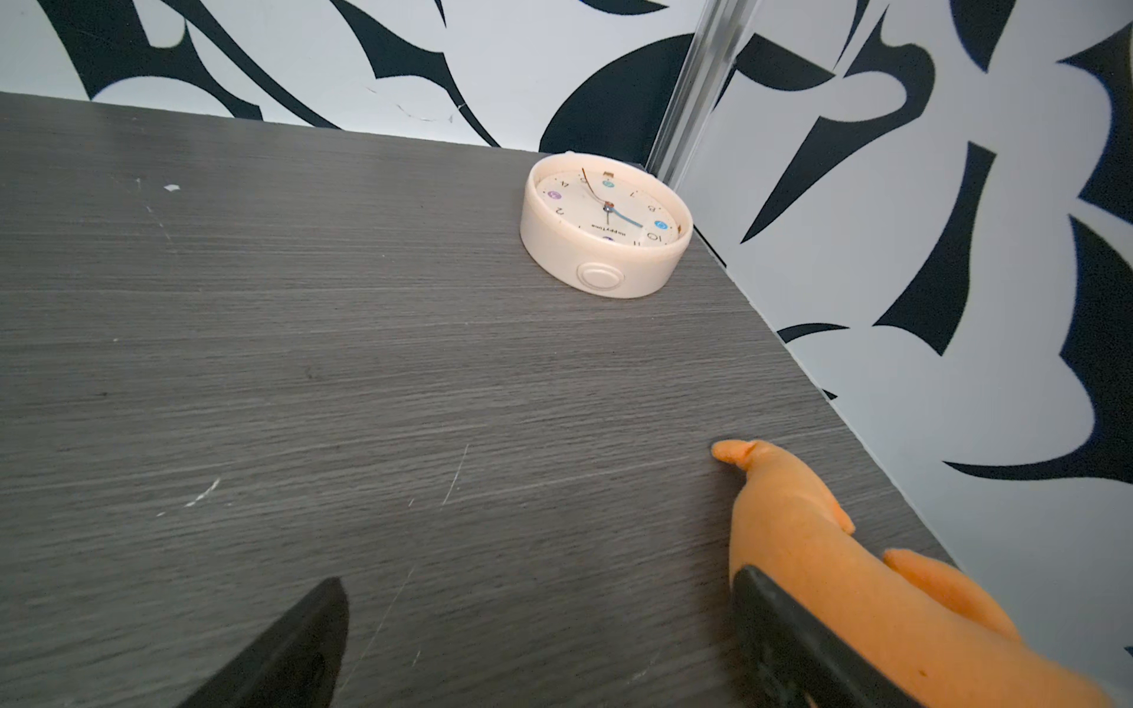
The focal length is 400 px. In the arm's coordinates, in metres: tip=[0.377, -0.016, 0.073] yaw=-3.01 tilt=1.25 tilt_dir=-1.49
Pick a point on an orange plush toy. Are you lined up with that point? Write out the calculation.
Orange plush toy: pixel (796, 552)
Where the gripper would land if it went straight down: (528, 641)
Gap right in the picture ~ 0.084 m
Gap up in the picture ~ 0.019 m
Picture right, in the arm's axes = (cos(yaw), sin(yaw)) = (cos(-3.01), sin(-3.01)) = (-0.991, -0.131)
Picture up, in the arm's axes = (-sin(yaw), cos(yaw)) = (0.131, -0.991)
Move = gap right * picture right + gap up * picture up = 0.084 * (-0.991, -0.131) + 0.019 * (0.131, -0.991) = (-0.081, -0.030) m
Goal = tip + move = (0.377, -0.016) + (-0.081, -0.030) = (0.296, -0.046) m
Distance to move = sqrt((-0.081)**2 + (-0.030)**2) = 0.086 m
Lined up (within 0.02 m)? 0.086 >= 0.02, so no
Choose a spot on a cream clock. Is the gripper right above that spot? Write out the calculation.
Cream clock: pixel (608, 226)
Where the gripper would land if it went straight down: (528, 641)
Gap right in the picture ~ 0.038 m
Gap up in the picture ~ 0.219 m
Picture right, in the arm's axes = (cos(yaw), sin(yaw)) = (cos(-3.01), sin(-3.01)) = (-0.991, -0.131)
Picture up, in the arm's axes = (-sin(yaw), cos(yaw)) = (0.131, -0.991)
Move = gap right * picture right + gap up * picture up = 0.038 * (-0.991, -0.131) + 0.219 * (0.131, -0.991) = (-0.009, -0.222) m
Goal = tip + move = (0.377, -0.016) + (-0.009, -0.222) = (0.368, -0.238) m
Distance to move = sqrt((-0.009)**2 + (-0.222)**2) = 0.222 m
Lined up (within 0.02 m)? 0.222 >= 0.02, so no
